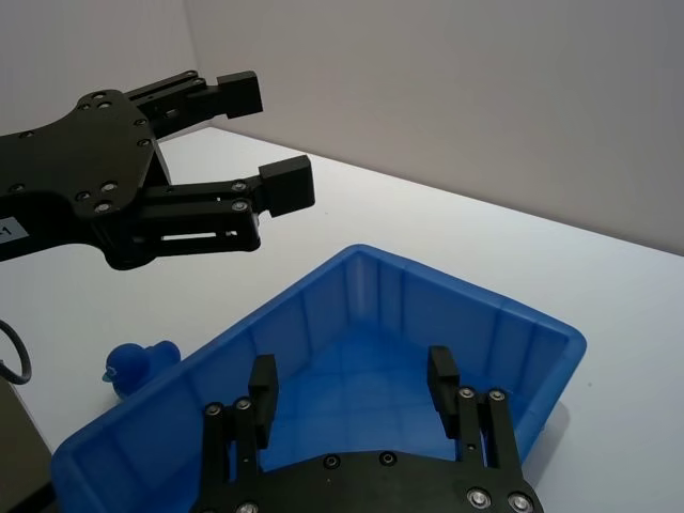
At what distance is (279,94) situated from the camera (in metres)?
0.67

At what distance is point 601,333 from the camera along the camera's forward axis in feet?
1.10

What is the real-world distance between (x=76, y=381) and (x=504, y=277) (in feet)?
1.27

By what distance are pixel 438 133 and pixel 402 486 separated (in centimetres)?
48.2

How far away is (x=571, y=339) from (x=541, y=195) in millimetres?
286

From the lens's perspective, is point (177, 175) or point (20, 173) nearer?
point (20, 173)

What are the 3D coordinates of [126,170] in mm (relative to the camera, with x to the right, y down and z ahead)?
(-74, -30, 144)

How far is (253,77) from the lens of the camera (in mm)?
198

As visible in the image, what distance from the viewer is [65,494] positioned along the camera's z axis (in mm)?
192

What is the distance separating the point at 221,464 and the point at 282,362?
0.585ft

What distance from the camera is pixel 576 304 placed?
365 millimetres

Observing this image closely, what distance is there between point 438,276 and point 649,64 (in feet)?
0.91

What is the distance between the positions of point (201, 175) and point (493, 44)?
1.424 feet

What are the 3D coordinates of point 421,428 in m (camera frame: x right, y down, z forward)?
(0.054, 0.113, 0.277)

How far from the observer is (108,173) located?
14.3 centimetres

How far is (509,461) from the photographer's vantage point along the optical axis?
12.6 centimetres

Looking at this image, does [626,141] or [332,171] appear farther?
[332,171]

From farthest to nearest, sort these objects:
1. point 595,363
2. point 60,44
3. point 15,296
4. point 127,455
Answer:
1. point 60,44
2. point 15,296
3. point 595,363
4. point 127,455

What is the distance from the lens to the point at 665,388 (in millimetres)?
292

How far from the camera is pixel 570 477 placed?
0.25m

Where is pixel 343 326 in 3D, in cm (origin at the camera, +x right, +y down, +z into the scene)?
(0.3, 5.7, 34.8)

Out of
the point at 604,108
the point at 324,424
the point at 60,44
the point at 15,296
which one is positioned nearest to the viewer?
the point at 324,424

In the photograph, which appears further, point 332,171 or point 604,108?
point 332,171
